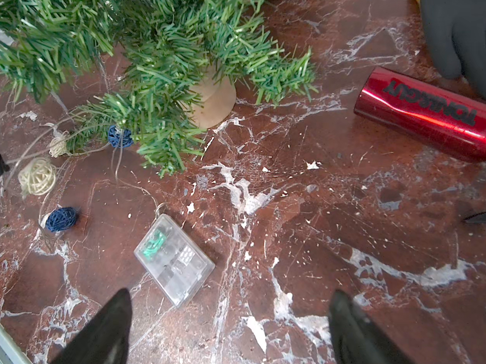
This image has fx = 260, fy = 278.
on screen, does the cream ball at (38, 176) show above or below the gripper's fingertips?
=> Above.
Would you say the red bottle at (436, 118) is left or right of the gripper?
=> Right.
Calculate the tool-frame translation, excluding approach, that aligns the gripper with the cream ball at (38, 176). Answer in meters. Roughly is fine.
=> 0.30 meters left, then 0.12 meters down.
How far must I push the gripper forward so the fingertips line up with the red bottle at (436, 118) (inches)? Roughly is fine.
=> 6 inches.
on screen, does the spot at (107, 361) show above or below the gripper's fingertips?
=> Below.
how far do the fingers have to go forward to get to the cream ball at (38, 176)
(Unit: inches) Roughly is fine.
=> 11 inches.
